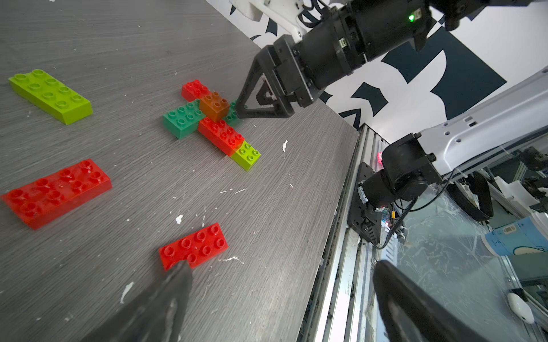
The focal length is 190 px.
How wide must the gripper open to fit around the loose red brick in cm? approx. 3.2 centimetres
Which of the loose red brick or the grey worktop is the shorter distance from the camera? the loose red brick
